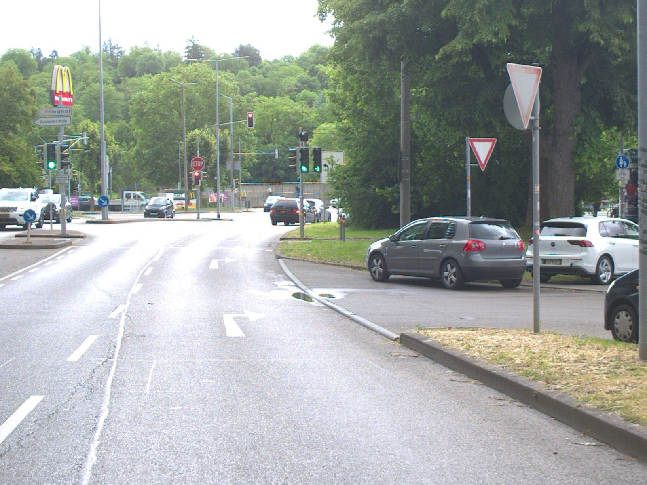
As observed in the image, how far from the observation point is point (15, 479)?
27.2 feet

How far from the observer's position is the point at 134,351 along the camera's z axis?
16.2m

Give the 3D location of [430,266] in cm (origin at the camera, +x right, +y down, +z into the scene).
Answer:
(226, 51, 2916)

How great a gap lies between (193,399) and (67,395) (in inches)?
43.7

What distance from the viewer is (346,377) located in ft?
45.5

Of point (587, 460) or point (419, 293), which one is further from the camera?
point (419, 293)

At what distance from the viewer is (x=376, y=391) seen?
12781mm

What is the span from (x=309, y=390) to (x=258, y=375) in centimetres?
133

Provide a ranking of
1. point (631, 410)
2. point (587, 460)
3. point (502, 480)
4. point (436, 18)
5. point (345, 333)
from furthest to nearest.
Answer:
point (436, 18)
point (345, 333)
point (631, 410)
point (587, 460)
point (502, 480)

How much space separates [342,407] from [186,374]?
2.73m

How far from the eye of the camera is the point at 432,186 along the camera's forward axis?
56.6 m

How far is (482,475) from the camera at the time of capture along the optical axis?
872 centimetres

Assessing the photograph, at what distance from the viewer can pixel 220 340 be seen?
17.6m

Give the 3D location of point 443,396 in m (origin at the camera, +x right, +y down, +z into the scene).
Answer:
(1.08, 1.38, 12.52)

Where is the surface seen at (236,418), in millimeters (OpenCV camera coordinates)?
(-686, 1387, 10975)

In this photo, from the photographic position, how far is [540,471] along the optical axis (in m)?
8.81

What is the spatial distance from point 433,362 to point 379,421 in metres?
4.59

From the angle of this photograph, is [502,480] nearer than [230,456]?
Yes

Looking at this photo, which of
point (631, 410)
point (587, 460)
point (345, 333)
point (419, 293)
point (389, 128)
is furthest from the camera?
point (389, 128)

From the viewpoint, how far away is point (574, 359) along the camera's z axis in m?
13.8

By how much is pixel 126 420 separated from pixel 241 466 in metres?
2.32

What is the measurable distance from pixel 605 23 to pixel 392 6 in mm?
6912

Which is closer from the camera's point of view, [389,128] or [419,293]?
[419,293]
